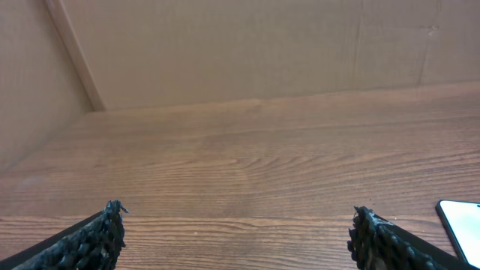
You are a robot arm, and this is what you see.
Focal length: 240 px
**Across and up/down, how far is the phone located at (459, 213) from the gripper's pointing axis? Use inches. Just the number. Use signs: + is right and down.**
[+9.3, +4.7]

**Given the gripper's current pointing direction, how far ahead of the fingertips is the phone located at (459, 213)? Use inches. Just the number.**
5.0

